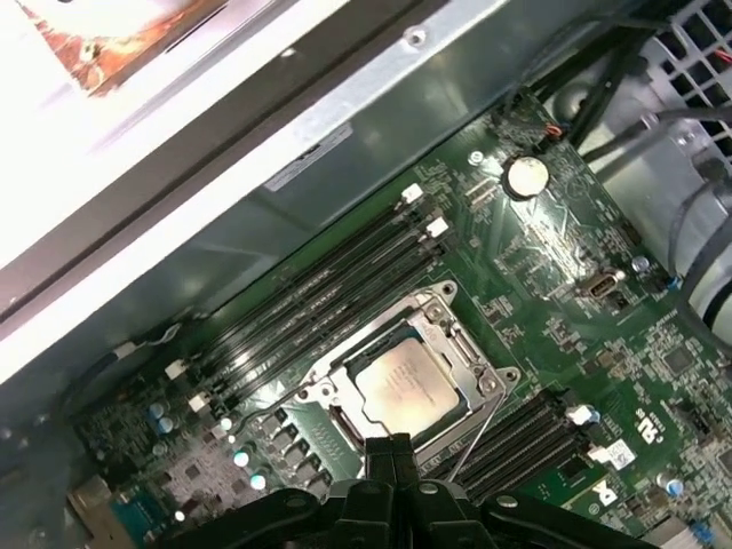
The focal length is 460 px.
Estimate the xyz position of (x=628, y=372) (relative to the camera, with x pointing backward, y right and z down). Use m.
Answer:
(-0.233, 0.137, 0.048)

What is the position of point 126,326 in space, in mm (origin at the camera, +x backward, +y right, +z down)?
(-174, -92, 18)

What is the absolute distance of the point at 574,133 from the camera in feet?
0.793

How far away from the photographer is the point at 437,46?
0.289ft

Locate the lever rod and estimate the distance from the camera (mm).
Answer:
(475, 440), 234 mm

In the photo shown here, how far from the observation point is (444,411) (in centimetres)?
22.9

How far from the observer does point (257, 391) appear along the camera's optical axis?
0.789ft

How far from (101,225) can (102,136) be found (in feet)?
0.712

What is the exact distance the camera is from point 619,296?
227 mm

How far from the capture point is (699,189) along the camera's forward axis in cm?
24.4

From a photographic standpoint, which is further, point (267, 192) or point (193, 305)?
point (193, 305)

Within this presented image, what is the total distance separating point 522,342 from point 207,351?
16.5 centimetres

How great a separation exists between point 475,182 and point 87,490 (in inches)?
9.74

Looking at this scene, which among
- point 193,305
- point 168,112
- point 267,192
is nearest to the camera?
point 267,192

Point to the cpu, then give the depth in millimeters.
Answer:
[402, 382], 230 millimeters

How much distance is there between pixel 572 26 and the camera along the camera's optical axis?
7.63 inches

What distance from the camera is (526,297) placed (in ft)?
0.771

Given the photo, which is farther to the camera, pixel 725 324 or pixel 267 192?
pixel 725 324

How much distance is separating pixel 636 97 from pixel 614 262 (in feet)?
0.315
